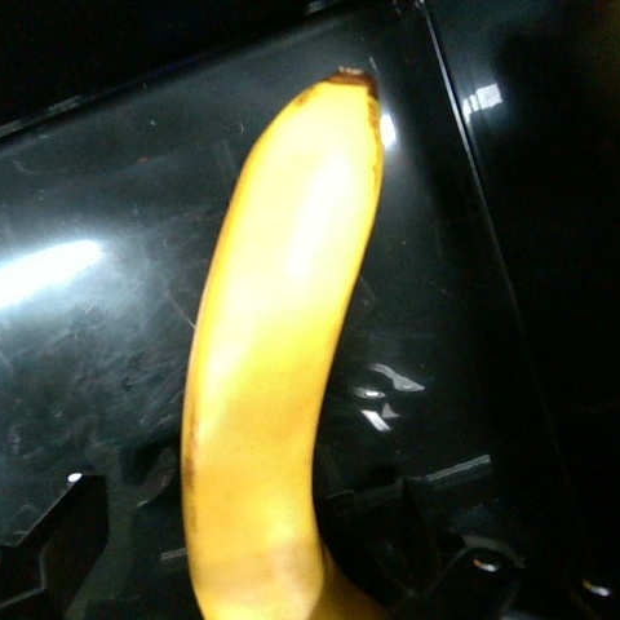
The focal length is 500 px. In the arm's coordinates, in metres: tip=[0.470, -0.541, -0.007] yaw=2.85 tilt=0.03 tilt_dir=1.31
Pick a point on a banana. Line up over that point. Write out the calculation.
Banana: at (270, 388)
Spot straight below the gripper: (254, 504)
Gap right in the image ≈ 0.007 m
Gap up in the image ≈ 0.049 m
Image right, in the arm's axes = (cos(yaw), sin(yaw)) = (cos(2.85), sin(2.85)) = (-0.958, 0.287)
Image up, in the arm's axes = (-sin(yaw), cos(yaw)) = (-0.287, -0.958)
Move = gap right * image right + gap up * image up = 0.007 * (-0.958, 0.287) + 0.049 * (-0.287, -0.958) = (-0.021, -0.045) m
New position = tip + move = (0.470, -0.541) + (-0.021, -0.045) = (0.449, -0.586) m
Distance to move = sqrt((-0.021)^2 + (-0.045)^2) = 0.050 m
Lined up to begin with (within 0.02 m)? 0.050 >= 0.02, so no
